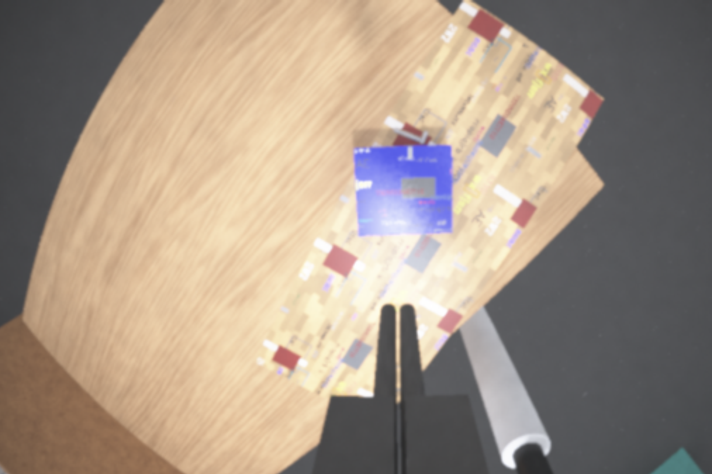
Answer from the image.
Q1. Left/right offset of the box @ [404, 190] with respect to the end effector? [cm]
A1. right: 0.9 cm

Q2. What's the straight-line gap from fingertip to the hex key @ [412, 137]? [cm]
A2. 31.4 cm

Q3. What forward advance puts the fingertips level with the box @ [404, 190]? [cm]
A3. 26.6 cm

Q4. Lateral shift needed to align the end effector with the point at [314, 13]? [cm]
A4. left: 10.1 cm

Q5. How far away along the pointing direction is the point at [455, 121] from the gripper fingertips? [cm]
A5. 30.6 cm

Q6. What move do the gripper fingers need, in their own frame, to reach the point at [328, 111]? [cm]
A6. left: 8.2 cm, then up: 12.0 cm, then forward: 30.6 cm

